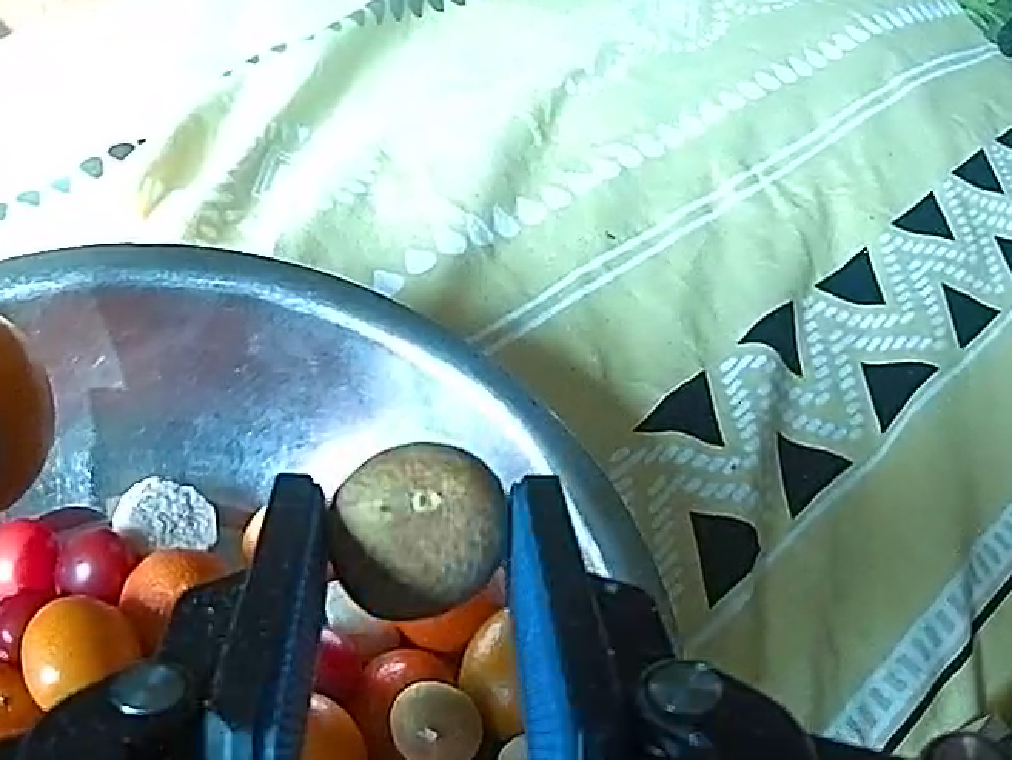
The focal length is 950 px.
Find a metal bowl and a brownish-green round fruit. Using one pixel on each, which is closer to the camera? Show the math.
Metal bowl: pixel (262, 319), depth ≈ 32.0 cm
Brownish-green round fruit: pixel (418, 527), depth ≈ 11.2 cm
Comparison: 11.2 < 32.0
Answer: brownish-green round fruit
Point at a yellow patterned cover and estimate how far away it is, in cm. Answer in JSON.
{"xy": [726, 107], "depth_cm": 52.7}
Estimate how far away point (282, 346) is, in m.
0.323
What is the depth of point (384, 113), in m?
0.505
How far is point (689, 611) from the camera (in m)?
0.295
